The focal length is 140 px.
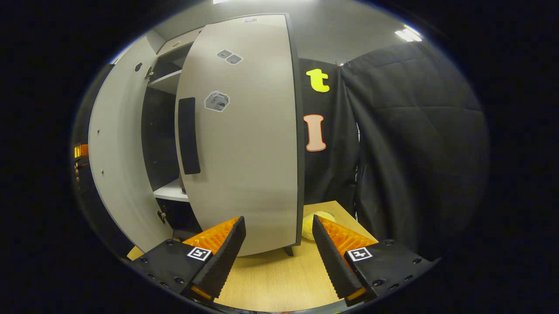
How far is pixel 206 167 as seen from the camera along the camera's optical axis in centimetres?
21.9

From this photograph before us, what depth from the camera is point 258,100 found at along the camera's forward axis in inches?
8.61

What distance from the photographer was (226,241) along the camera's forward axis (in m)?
0.084

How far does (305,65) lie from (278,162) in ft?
3.365

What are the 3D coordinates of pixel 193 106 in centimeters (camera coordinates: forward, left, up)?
(16.1, 12.7, 8.9)

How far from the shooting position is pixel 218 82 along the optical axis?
0.188 meters

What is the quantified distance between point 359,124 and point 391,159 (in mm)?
377

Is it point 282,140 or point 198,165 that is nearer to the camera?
point 198,165

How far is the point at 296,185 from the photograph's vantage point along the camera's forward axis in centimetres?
28.6

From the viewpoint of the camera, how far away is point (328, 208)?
702mm

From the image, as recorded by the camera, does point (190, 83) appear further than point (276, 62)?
No

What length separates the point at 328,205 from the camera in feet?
2.398

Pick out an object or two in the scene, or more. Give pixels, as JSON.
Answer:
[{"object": "table", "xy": [279, 279]}]

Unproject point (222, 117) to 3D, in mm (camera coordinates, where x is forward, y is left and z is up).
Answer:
(207, 96, 81)

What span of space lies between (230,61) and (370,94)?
0.895 meters

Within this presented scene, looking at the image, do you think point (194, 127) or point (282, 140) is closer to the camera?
point (194, 127)

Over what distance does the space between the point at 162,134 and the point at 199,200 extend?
0.468m

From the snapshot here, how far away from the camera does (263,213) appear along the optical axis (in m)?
0.274
